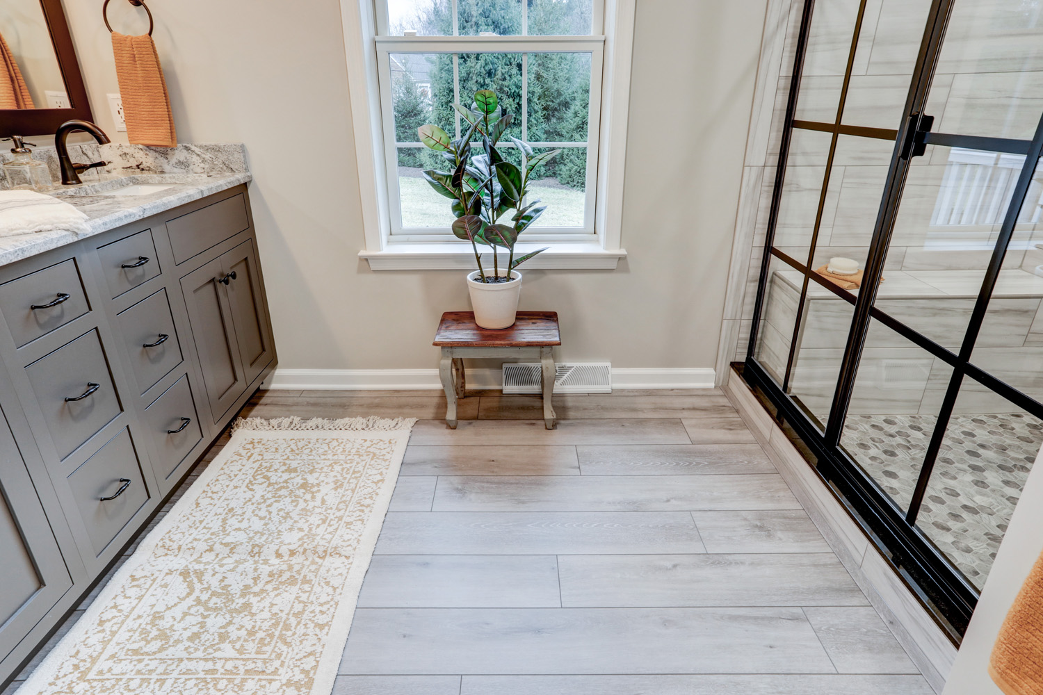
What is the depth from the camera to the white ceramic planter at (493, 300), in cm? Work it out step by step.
Edge pixels: (479, 271), (479, 326)
Physical span parallel to the image plane ≈ 21.6 cm
Span in the image = 326 - 271 = 55 px
Focal length ≈ 580 px
Distance = focal length · physical span / span in the image = 580 · 21.6 / 55 = 227.8 cm
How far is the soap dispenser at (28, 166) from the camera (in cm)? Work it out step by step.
Edge pixels: (17, 135), (17, 188)
Physical span parallel to the image plane ≈ 17.2 cm
Span in the image = 188 - 135 = 53 px
Distance = focal length · physical span / span in the image = 580 · 17.2 / 53 = 188.2 cm
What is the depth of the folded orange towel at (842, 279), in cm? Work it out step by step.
Edge pixels: (816, 272), (862, 279)
Physical span parallel to the image plane ≈ 14.8 cm
Span in the image = √((862 - 816)² + (279 - 272)²) = 47 px
Distance = focal length · physical span / span in the image = 580 · 14.8 / 47 = 182.6 cm
